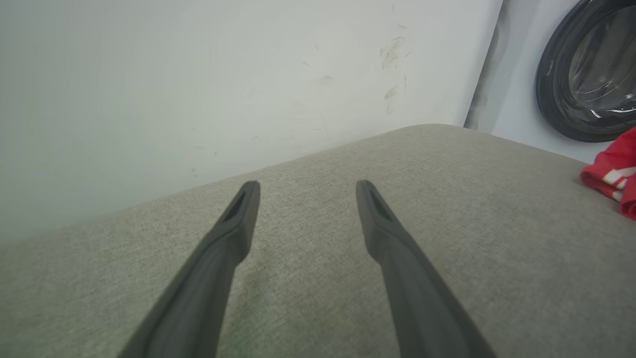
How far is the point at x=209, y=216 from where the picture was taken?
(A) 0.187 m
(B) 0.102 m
A
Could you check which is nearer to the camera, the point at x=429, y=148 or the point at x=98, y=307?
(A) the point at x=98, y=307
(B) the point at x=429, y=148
A
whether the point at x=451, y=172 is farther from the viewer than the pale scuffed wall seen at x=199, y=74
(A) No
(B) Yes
A
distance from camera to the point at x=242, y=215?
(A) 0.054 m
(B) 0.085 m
B
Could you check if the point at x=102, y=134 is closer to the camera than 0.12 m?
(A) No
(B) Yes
A
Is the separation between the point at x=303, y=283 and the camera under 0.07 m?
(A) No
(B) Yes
A
